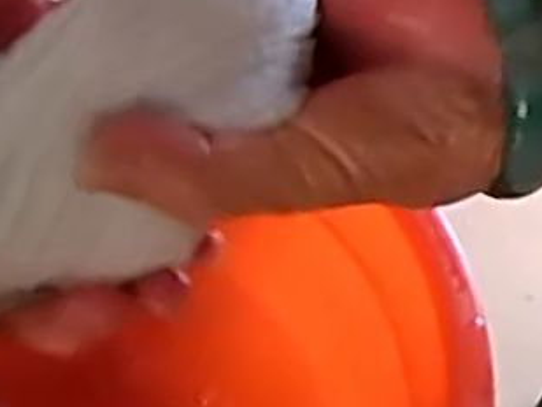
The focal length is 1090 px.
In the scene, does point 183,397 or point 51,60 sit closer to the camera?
point 51,60

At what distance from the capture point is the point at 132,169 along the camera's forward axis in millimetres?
242

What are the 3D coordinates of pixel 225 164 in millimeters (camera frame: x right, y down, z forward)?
(-10, -9, 248)

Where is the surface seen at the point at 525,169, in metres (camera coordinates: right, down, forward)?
(0.063, -0.008, 0.264)

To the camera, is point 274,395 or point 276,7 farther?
point 274,395

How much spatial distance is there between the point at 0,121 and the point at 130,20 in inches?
1.47

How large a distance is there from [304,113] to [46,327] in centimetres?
8.7

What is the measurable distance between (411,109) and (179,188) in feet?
0.191

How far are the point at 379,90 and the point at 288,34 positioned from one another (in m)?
0.026

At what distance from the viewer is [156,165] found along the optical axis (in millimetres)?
243

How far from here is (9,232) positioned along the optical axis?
0.251 metres

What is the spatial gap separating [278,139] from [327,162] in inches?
0.49

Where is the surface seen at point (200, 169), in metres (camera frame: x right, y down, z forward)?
(-0.016, -0.008, 0.246)

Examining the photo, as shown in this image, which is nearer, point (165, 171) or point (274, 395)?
point (165, 171)

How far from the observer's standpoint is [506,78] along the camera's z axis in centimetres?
25.4

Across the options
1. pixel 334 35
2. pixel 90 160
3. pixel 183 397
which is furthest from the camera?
pixel 183 397

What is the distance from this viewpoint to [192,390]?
481 mm

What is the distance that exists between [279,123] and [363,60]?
0.113ft

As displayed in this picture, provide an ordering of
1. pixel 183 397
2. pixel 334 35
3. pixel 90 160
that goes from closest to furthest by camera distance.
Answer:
pixel 90 160, pixel 334 35, pixel 183 397

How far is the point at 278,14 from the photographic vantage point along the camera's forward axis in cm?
25.5

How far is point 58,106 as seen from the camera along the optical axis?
246 millimetres

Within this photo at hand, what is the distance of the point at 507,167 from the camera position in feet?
0.865

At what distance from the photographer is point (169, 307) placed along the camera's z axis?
0.284m
